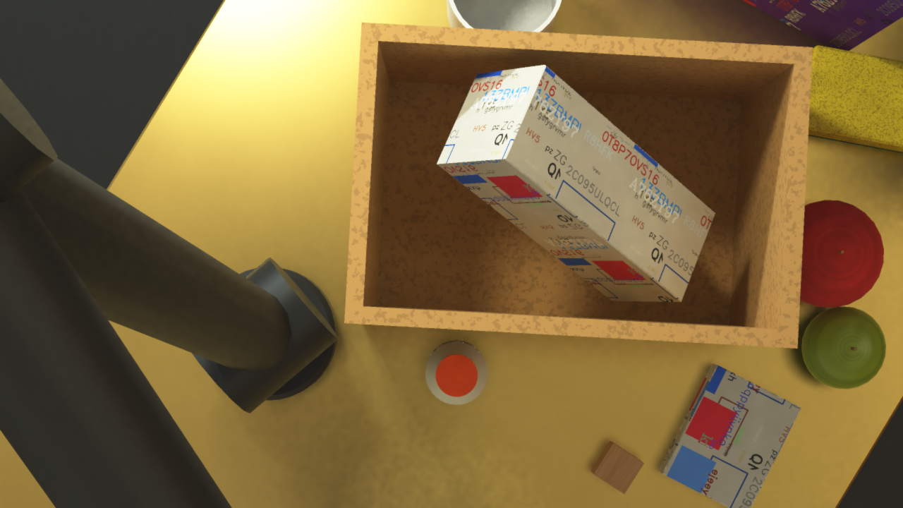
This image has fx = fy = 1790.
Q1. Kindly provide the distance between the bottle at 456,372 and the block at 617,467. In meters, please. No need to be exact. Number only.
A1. 0.2

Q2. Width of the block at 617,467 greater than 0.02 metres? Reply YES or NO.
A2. YES

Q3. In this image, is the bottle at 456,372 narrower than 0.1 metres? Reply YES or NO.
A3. YES

